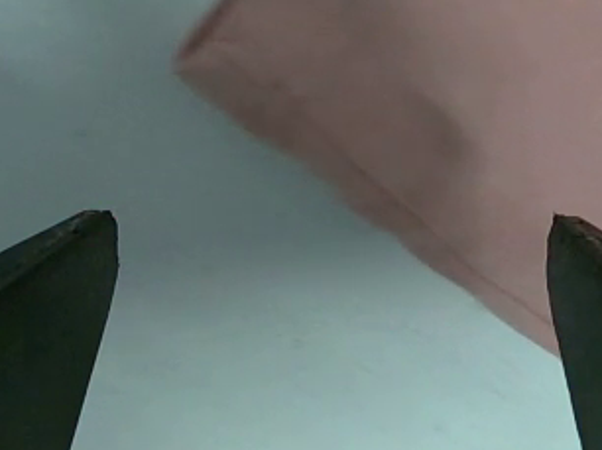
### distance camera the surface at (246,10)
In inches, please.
6.5 inches

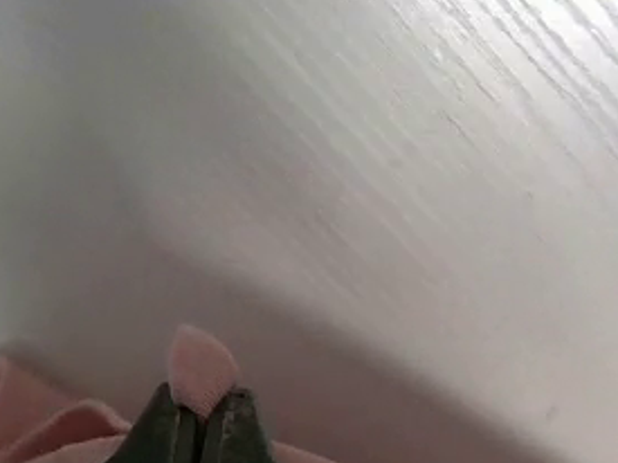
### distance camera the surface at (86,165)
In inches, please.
8.0 inches

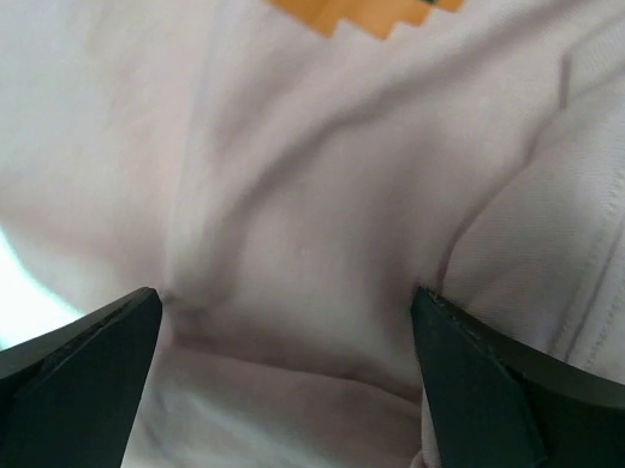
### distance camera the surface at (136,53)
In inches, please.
6.3 inches

